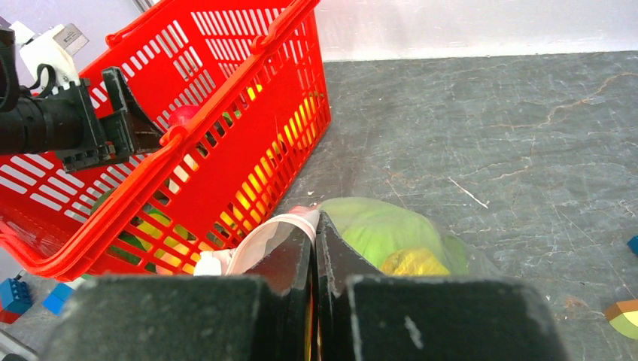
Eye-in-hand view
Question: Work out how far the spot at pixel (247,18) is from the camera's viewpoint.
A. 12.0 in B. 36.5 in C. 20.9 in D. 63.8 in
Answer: C

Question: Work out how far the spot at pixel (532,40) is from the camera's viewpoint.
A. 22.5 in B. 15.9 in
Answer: A

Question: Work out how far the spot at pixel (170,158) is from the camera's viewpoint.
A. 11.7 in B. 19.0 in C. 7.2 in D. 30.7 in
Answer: A

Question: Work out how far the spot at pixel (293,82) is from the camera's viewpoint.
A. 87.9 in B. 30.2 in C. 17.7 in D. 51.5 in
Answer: C

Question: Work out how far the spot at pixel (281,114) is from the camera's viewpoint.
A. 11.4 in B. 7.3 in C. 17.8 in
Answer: C

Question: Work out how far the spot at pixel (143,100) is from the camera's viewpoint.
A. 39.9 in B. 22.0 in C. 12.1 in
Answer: B

